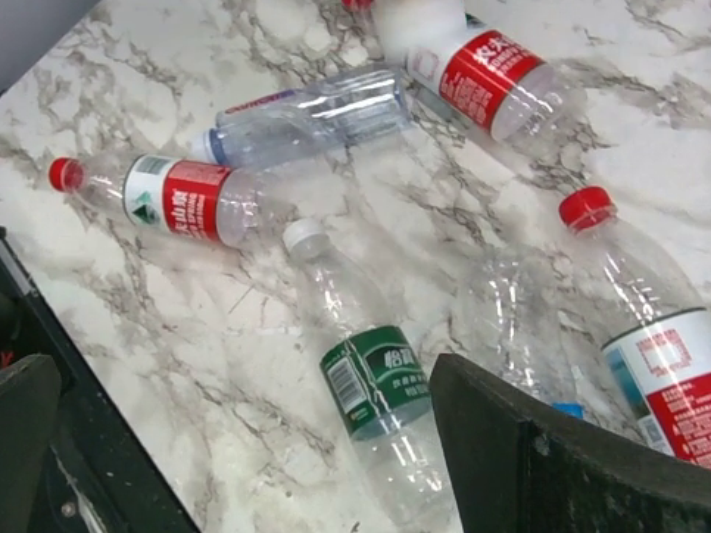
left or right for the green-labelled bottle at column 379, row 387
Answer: right
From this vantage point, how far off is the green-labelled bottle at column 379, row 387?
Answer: 15.9 inches
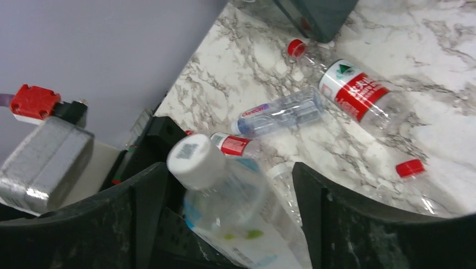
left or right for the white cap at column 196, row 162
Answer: left
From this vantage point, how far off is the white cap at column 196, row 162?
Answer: 5.4 inches
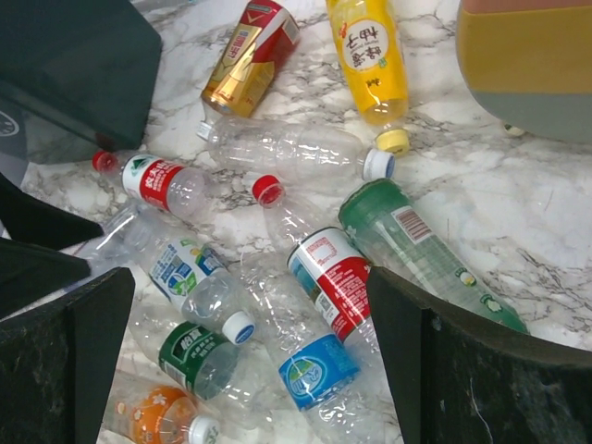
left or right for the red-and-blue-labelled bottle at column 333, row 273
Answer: right
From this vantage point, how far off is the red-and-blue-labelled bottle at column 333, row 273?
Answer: 13.7 inches
